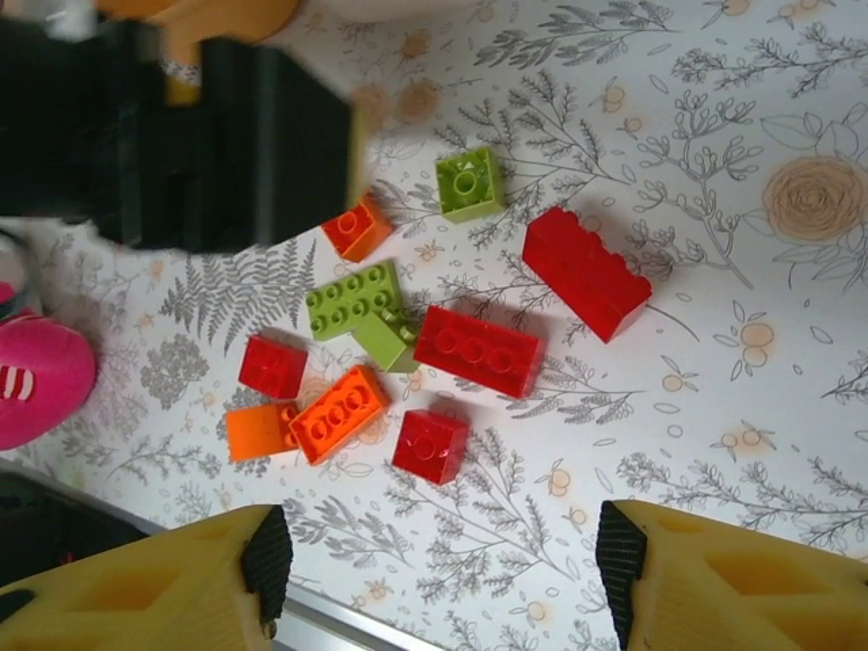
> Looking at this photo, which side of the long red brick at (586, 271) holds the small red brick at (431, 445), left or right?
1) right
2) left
2) left
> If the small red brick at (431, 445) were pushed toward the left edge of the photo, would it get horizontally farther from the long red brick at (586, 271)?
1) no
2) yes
2) yes
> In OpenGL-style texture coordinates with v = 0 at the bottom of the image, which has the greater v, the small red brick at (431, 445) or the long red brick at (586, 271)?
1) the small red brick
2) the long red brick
2) the long red brick
